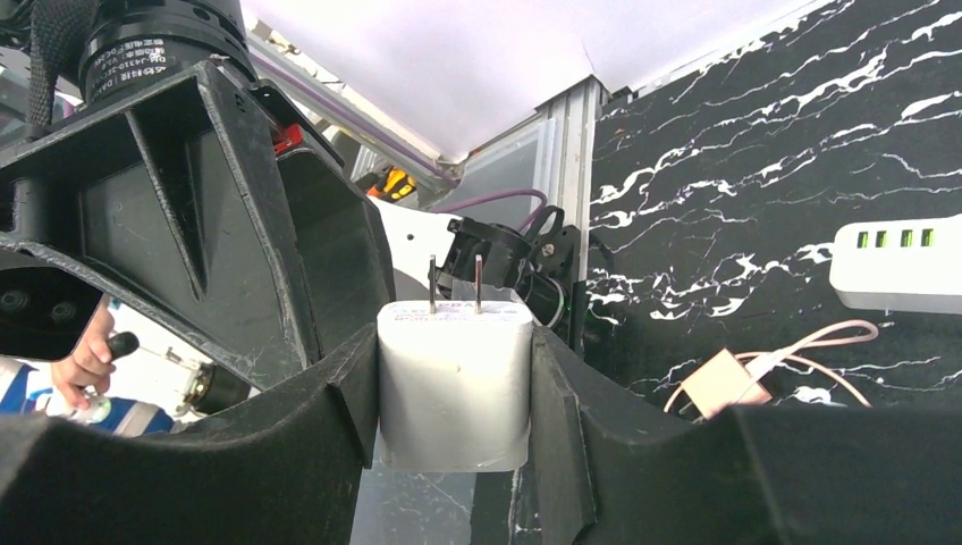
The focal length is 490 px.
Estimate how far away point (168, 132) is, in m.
0.124
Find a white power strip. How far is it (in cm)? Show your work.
Pixel: (896, 258)
Endpoints: (895, 221), (895, 310)
Size in pixels = 310 - 221 = 89 px
Real size ~ 5.5 cm
Depth = focal length * real size / size in pixels = 490 * 5.5 / 89 = 30.3 cm
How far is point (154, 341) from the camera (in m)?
0.914
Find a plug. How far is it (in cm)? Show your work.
Pixel: (455, 343)
Endpoints: (455, 301), (455, 471)
Size in pixels = 471 - 301 = 170 px
Real size ~ 4.6 cm
Depth = focal length * real size / size in pixels = 490 * 4.6 / 170 = 13.3 cm
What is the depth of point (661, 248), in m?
0.459
